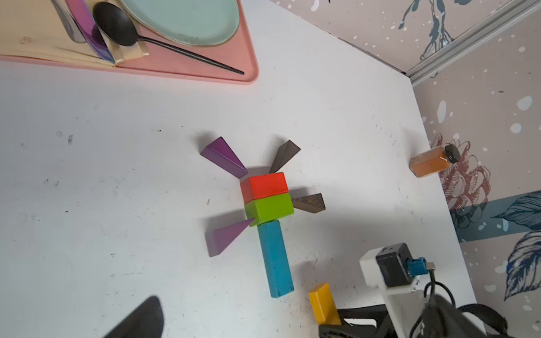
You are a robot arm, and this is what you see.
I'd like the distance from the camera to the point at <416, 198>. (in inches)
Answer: 24.9 in
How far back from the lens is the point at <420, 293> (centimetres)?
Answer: 26.1 cm
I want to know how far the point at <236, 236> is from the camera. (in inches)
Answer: 13.1 in
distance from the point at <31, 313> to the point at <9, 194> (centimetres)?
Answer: 10.0 cm
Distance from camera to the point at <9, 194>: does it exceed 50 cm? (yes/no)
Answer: no
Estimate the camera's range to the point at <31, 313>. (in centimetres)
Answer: 25.0 cm
